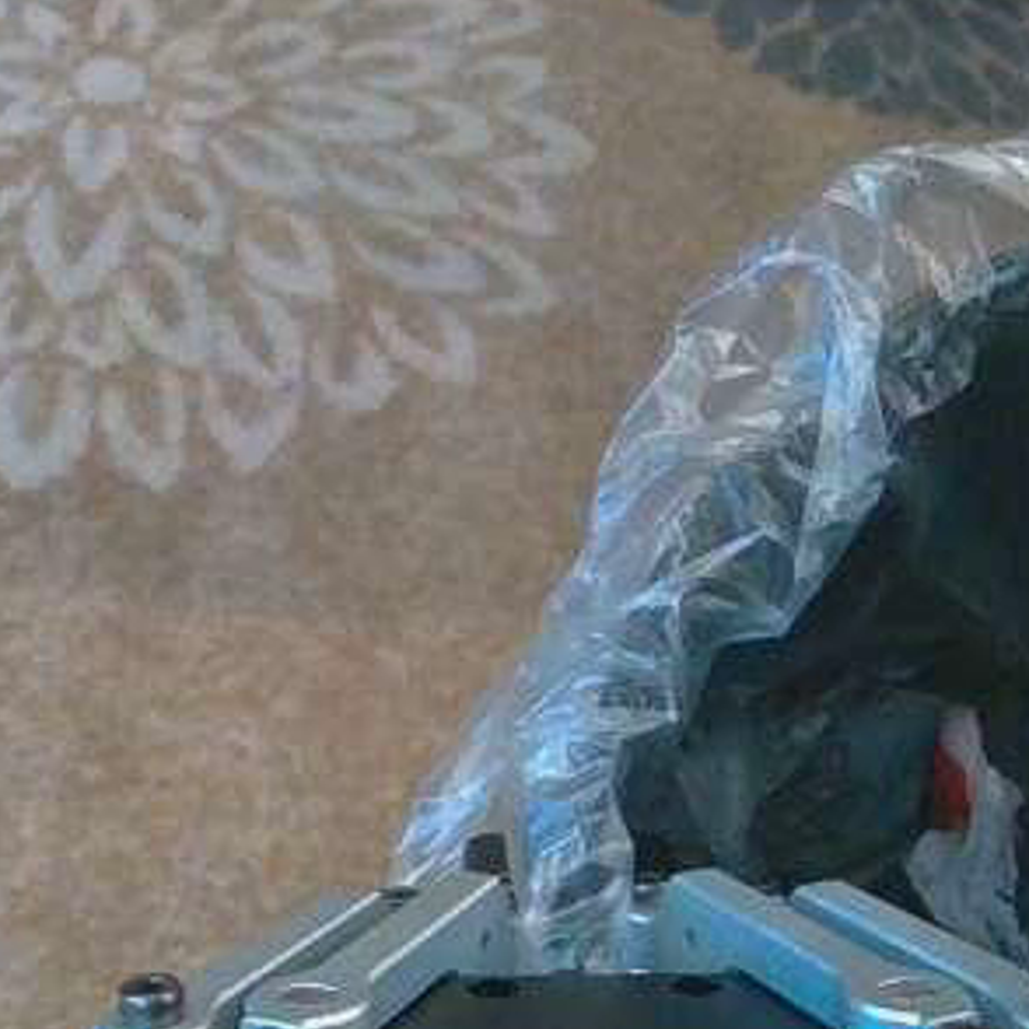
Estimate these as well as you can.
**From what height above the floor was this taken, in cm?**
The camera is at 47.4 centimetres.

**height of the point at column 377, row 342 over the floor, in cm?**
Its height is 0.0 centimetres.

